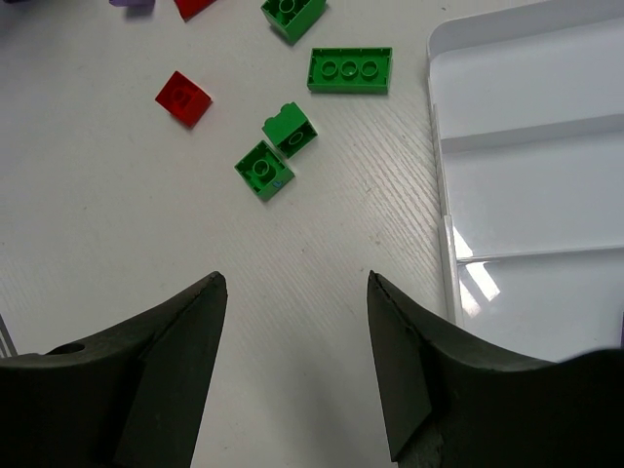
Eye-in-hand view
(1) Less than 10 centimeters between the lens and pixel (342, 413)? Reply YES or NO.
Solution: NO
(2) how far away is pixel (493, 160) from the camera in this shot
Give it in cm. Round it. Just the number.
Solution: 27
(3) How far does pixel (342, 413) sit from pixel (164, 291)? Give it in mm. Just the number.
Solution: 179
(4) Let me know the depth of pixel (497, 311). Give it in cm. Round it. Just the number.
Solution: 26
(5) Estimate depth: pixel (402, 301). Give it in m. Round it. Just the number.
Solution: 0.11
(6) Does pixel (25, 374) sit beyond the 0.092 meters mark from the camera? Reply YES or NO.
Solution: NO
